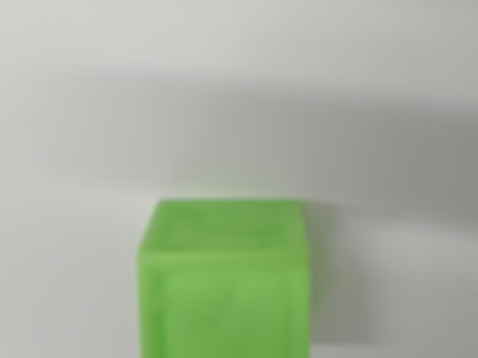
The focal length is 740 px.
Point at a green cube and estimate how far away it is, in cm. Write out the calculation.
Position in the image: (225, 268)
Endpoints: (140, 305), (309, 303)
Apparent size = √((309 − 140)² + (305 − 303)²) = 169 px
True size ≈ 5.1 cm
Distance = focal length × true size / apparent size = 740 × 5.1 / 169 = 22.3 cm
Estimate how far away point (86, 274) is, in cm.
27.5
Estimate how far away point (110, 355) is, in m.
0.284
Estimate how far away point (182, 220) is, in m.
0.247
